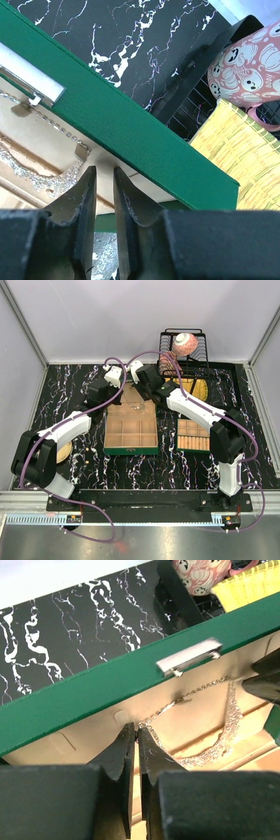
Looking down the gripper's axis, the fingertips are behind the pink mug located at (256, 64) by 14 cm.
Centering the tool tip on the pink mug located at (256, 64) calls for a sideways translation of 17 cm right.
